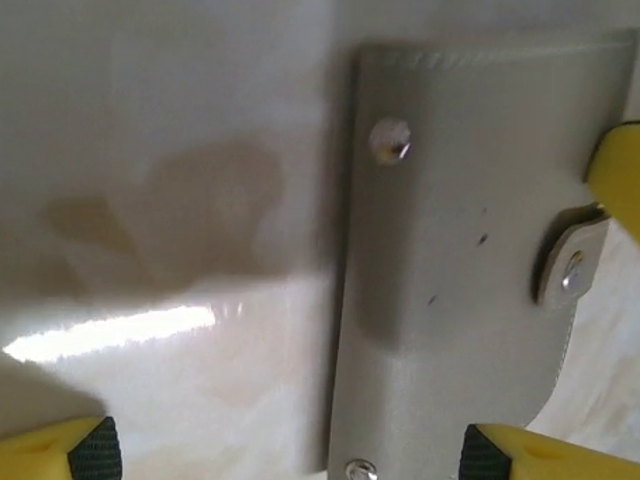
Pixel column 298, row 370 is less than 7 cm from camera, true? nope
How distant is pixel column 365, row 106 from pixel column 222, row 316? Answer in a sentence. The straight-line distance between pixel column 222, row 316 and pixel column 365, row 106 is 4.4 cm.
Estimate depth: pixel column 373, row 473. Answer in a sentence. From the viewpoint of this photo, pixel column 373, row 473 is 12.1 cm away.
